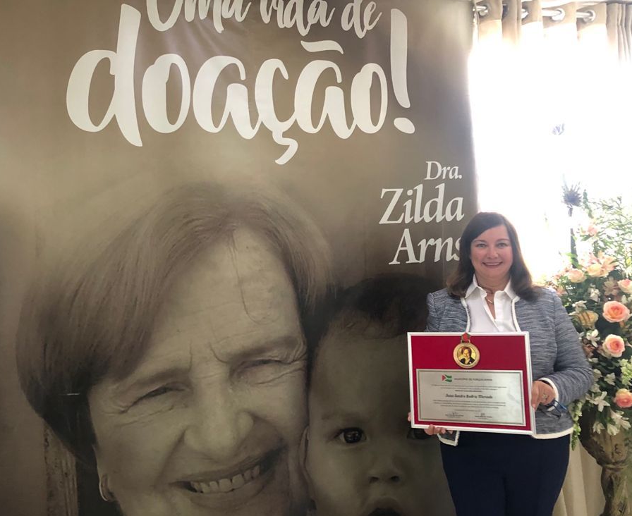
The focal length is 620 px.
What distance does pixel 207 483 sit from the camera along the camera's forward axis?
7.62 feet

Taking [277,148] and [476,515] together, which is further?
[277,148]

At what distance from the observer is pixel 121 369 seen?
89.1 inches

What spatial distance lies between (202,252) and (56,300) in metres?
0.55

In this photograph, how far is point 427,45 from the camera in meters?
2.65

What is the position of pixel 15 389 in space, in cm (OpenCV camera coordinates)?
(-107, 47, 217)

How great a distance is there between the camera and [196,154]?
2370 mm

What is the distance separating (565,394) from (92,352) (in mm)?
1626

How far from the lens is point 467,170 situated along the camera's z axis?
2.69m

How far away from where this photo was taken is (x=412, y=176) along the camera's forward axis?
8.63ft

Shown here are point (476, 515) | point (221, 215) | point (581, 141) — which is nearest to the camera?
point (476, 515)

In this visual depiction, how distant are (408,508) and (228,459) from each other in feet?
2.56

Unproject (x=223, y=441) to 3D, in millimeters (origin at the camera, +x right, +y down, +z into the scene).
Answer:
(-350, 693, 2326)

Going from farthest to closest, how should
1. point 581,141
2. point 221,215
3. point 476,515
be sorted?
point 581,141, point 221,215, point 476,515

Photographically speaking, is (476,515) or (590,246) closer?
(476,515)

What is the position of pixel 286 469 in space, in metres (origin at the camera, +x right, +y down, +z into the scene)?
(-0.11, 0.83, 2.42)

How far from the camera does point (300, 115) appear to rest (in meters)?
2.50

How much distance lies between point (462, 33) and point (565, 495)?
202 cm

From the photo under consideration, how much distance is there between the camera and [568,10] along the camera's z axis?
111 inches

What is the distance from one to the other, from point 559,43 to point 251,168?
62.0 inches

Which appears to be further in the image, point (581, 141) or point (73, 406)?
point (581, 141)

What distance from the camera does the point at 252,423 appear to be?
2367 mm

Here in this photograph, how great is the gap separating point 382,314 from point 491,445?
72 cm
